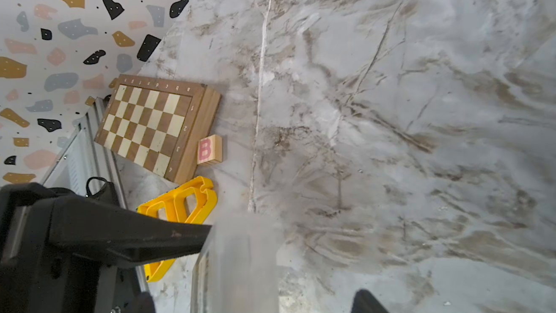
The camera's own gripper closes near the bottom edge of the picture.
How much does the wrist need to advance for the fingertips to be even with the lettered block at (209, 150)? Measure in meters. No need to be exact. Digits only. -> 0.24
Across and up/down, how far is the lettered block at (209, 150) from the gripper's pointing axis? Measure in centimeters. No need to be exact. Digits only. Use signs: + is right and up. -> -6, -7
